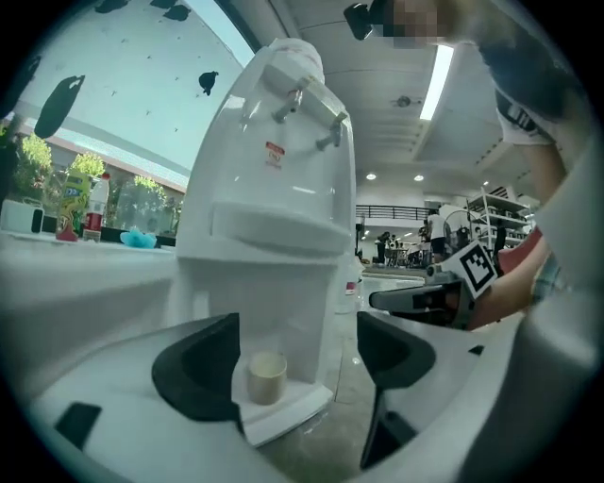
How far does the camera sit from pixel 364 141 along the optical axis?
2.408 metres

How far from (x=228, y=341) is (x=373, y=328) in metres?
0.079

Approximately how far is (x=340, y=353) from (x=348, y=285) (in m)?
0.521

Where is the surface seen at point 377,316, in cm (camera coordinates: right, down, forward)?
(4.2, 4.0, 6.8)

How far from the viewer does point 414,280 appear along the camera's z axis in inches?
40.65

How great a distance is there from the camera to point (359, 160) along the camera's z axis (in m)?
2.843

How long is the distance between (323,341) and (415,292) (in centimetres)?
21.7

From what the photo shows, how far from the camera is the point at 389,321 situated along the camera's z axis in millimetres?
59

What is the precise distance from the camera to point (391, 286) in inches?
46.50

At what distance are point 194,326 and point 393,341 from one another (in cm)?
8.9

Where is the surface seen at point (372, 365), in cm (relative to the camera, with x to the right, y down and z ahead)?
(4.0, 6.8, 6.0)

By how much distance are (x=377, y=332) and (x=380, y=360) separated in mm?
15

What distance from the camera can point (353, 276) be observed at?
0.999 m

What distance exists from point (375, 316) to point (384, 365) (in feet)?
0.086

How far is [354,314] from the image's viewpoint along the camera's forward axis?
0.957m

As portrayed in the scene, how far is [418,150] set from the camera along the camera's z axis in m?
2.114

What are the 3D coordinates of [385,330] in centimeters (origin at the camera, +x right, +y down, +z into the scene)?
(3.9, 4.0, 5.5)

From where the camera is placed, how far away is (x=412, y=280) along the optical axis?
1.047 meters
